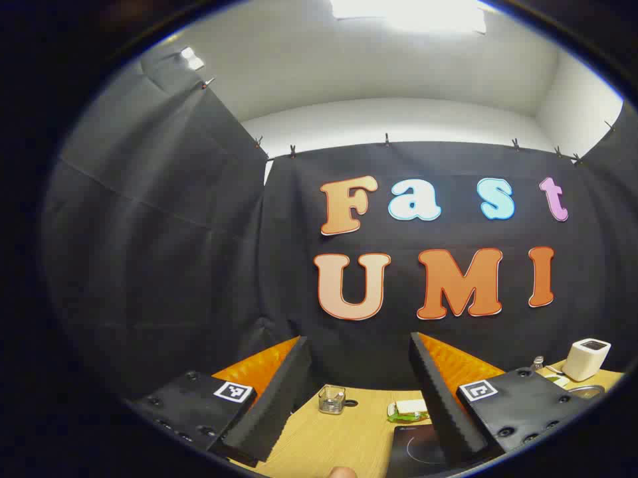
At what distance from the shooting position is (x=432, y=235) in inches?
31.76

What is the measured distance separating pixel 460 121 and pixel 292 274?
2.63m

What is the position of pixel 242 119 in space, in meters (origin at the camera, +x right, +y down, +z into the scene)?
(-1.362, -2.213, 2.857)

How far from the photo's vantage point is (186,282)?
617mm

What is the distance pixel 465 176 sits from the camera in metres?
0.83

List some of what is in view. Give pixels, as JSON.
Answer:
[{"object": "dark induction cooktop", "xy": [418, 448]}, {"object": "small glass holder", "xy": [331, 399]}, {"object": "white box-like appliance", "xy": [586, 358]}, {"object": "wooden worktop", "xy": [341, 435]}]

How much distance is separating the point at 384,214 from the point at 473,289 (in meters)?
0.55

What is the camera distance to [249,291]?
94.9 cm

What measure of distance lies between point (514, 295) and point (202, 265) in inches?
48.59

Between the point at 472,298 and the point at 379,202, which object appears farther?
the point at 379,202

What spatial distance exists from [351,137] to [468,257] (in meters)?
2.03

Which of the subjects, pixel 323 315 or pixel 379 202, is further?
pixel 379 202

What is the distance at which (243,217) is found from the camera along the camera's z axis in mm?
1044

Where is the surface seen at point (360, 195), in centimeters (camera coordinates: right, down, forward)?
(20.7, -25.4, 105.0)

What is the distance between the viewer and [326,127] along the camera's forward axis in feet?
7.74

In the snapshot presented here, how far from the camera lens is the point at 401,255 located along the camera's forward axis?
2.738ft

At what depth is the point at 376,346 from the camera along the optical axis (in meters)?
0.74

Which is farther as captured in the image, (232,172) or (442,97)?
(442,97)
